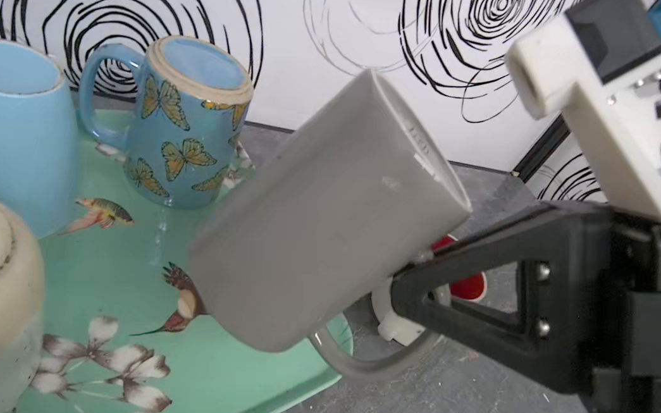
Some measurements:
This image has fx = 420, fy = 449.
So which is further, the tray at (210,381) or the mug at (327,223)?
The tray is further.
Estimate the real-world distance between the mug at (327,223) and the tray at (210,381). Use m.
Somewhere around 0.184m.
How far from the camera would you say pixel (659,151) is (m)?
Maybe 0.157m.
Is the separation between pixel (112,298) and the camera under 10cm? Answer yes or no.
No
